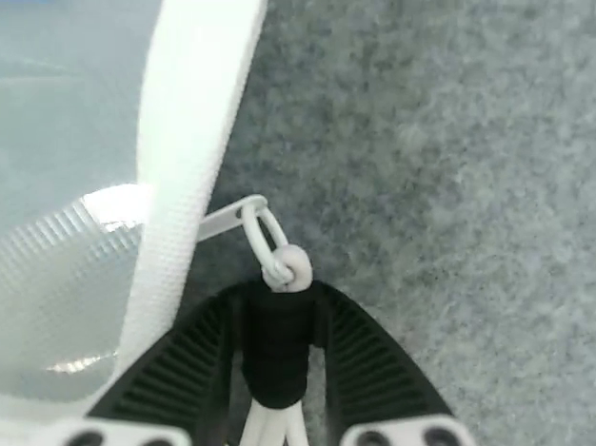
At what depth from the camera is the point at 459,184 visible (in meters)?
0.130

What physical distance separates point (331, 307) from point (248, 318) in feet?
0.074

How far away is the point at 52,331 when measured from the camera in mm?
121

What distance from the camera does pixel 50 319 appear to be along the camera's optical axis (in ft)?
0.397

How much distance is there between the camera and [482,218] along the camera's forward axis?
0.433 feet

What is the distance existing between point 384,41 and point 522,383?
0.116 meters

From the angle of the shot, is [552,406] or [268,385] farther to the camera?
[552,406]

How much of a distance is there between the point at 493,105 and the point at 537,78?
1.6 cm

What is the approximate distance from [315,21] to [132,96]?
0.054 metres

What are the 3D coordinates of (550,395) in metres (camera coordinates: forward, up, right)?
(0.141, -0.057, 0.084)

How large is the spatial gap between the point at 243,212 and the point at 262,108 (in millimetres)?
30

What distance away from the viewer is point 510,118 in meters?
0.130

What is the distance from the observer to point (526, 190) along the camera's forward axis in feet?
0.435

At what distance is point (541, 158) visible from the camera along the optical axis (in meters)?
0.132

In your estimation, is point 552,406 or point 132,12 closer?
point 132,12

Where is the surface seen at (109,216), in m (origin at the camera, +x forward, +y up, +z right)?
(0.120, 0.002, -0.052)

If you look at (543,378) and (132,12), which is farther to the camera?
(543,378)

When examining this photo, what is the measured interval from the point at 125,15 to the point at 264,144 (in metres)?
0.049

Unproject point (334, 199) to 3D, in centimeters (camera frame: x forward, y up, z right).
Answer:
(12.6, 0.7, 1.1)

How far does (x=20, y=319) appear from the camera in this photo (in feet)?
0.394

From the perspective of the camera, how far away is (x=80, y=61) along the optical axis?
0.115m
